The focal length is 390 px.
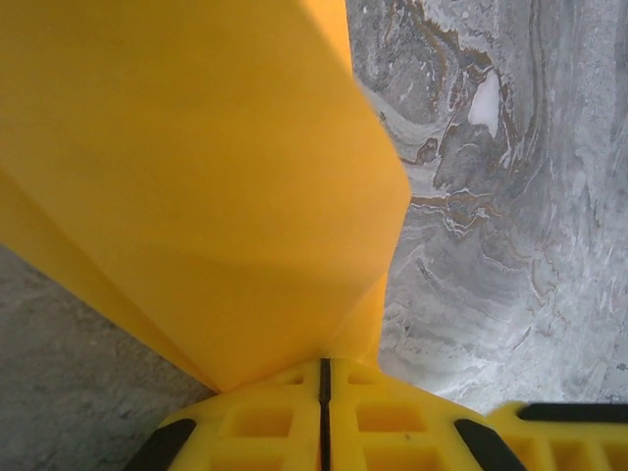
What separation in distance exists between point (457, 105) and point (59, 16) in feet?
0.31

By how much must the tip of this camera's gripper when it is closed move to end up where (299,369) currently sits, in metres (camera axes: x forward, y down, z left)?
(-0.010, -0.006, 0.005)

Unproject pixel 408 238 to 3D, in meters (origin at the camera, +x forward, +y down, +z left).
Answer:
(0.108, 0.001, -0.025)

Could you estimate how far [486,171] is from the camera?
0.430 feet

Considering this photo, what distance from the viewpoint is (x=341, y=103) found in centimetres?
7.4

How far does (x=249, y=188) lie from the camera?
0.07 m

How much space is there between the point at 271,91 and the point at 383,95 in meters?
0.03

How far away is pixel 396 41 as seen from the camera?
0.09 m

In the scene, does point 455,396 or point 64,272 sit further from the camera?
point 455,396

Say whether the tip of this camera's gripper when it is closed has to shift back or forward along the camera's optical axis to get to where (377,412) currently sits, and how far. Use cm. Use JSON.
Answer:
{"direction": "back", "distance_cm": 2.2}

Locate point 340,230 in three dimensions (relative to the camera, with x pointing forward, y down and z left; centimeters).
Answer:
(8.1, -0.1, -0.5)

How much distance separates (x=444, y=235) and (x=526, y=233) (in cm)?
7.7

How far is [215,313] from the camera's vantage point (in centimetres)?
6.8

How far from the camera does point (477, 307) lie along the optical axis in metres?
0.16

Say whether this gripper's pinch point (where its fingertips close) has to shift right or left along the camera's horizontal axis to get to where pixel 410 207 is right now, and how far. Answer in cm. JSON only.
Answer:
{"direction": "right", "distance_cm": 2.4}

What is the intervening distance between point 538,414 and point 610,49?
193 mm

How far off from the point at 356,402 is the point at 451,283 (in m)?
0.08

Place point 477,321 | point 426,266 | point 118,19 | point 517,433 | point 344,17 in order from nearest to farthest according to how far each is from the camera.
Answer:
point 118,19
point 344,17
point 517,433
point 426,266
point 477,321

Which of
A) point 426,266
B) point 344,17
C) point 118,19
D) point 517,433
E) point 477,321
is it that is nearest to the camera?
point 118,19

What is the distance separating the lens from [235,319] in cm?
7.1

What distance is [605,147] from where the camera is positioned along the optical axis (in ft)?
0.78

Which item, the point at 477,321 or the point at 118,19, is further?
the point at 477,321

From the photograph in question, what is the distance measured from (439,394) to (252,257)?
0.386 ft

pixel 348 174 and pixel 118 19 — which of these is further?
pixel 348 174

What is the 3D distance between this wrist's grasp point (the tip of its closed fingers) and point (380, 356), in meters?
0.03

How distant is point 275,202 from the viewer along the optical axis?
69 millimetres

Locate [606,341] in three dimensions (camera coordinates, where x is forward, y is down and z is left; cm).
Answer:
(48.4, 13.5, -36.6)
